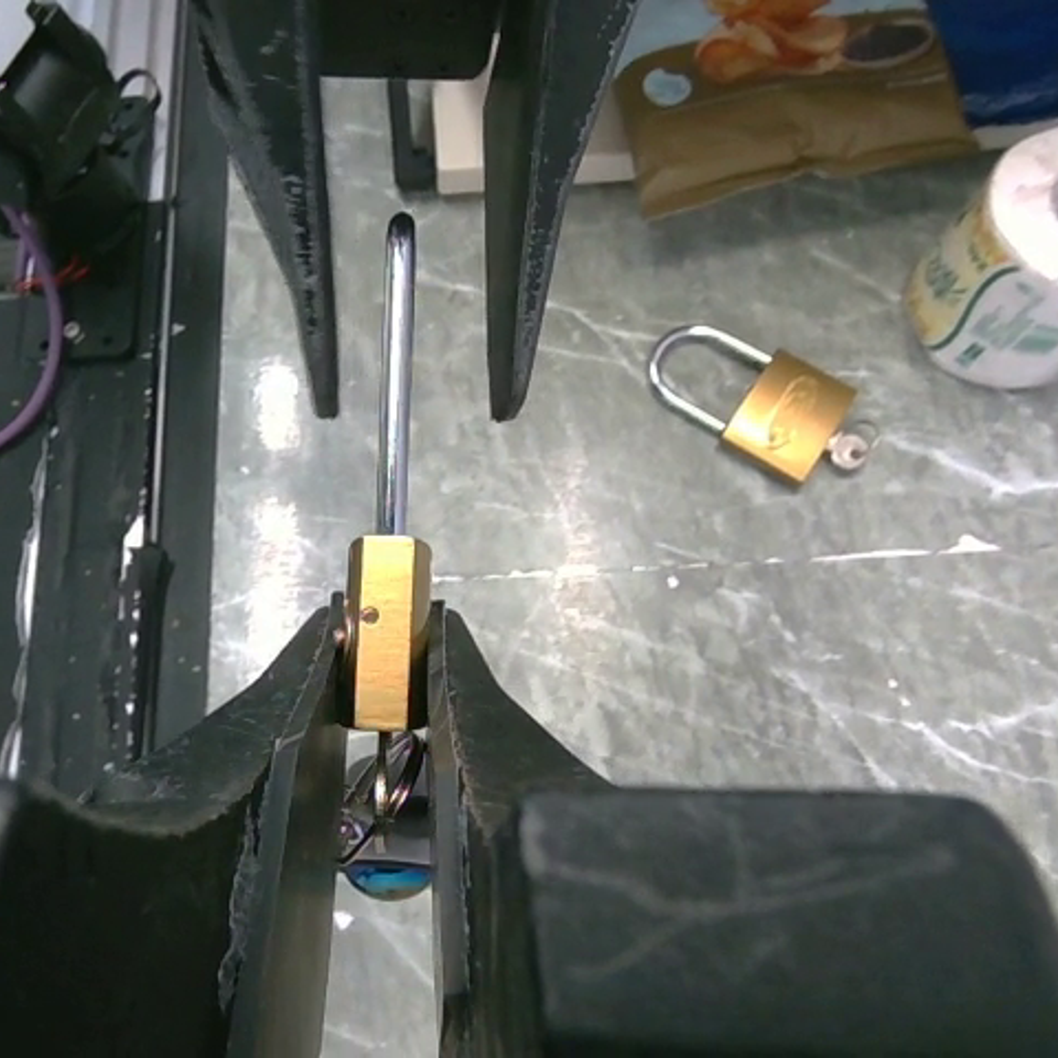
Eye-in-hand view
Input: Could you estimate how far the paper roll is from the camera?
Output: 42.8 centimetres
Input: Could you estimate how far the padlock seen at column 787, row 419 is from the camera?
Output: 47.8 centimetres
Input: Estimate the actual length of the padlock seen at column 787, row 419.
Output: 13.2 centimetres
